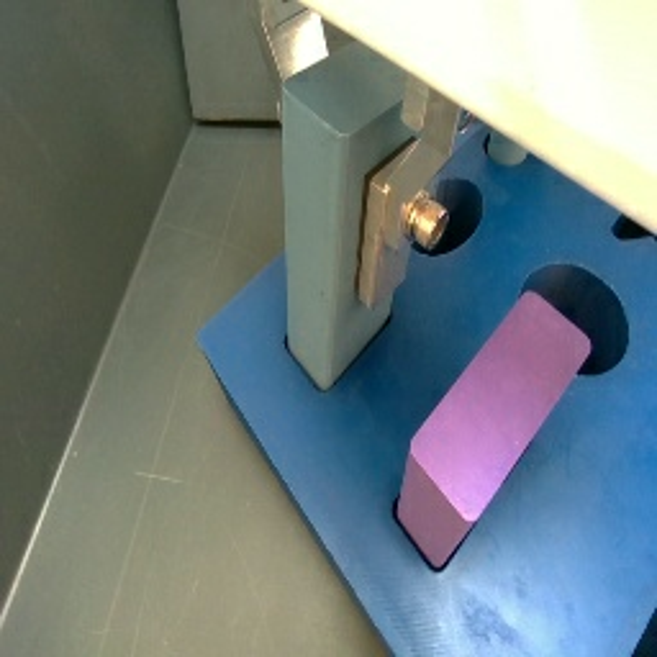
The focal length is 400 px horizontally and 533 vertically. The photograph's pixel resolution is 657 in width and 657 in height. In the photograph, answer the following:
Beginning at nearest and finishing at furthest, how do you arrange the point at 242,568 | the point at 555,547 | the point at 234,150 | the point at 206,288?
the point at 555,547 → the point at 242,568 → the point at 206,288 → the point at 234,150

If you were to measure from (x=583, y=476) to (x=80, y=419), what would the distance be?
25.0cm

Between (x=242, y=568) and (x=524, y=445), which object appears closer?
(x=524, y=445)

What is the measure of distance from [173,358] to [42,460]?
77 millimetres

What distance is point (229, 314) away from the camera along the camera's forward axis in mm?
200

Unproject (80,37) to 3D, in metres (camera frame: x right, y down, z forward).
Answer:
(-0.144, -0.133, 0.239)

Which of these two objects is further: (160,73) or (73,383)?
(160,73)

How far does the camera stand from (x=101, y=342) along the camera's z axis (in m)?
0.246

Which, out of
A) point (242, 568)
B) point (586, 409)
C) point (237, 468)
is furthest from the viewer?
point (237, 468)

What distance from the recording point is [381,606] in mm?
137

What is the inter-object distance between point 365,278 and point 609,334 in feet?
0.435

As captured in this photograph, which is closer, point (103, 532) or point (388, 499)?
point (388, 499)

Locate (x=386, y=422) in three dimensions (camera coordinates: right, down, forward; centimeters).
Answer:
(2.7, 2.8, 16.6)

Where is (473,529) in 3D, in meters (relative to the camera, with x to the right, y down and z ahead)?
(0.055, 0.053, 0.143)

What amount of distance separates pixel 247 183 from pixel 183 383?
124 millimetres

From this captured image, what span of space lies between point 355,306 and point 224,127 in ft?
0.748

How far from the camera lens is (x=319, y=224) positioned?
12.4 cm

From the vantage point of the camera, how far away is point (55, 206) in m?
0.222

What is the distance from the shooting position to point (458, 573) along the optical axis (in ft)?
0.454

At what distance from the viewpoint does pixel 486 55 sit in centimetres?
6.7

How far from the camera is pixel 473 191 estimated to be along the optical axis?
22.4 centimetres

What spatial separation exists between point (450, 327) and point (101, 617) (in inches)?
7.51

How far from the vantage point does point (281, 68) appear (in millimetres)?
125
